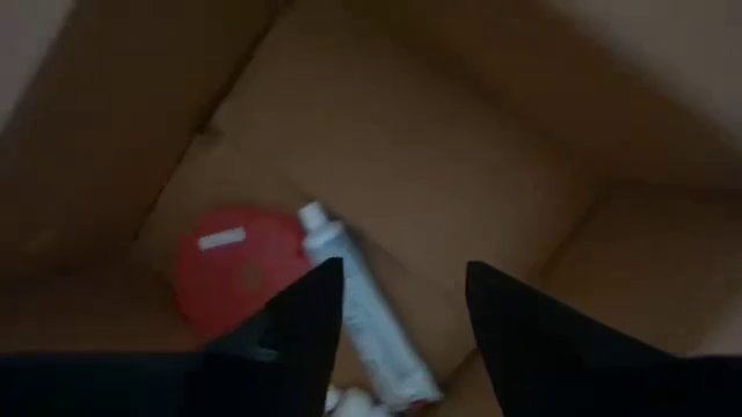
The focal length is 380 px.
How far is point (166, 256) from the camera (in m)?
0.326
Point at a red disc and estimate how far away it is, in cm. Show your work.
Pixel: (233, 273)
Edges: (179, 305), (291, 215)
Apparent size = √((291 − 179)² + (305 − 215)²) = 144 px
Actual size ≈ 12.0 cm
Depth = focal length × actual size / apparent size = 380 × 12.0 / 144 = 31.7 cm
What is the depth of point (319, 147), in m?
0.303
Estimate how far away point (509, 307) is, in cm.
7.9
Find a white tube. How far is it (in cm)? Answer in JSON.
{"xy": [402, 381], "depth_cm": 31.4}
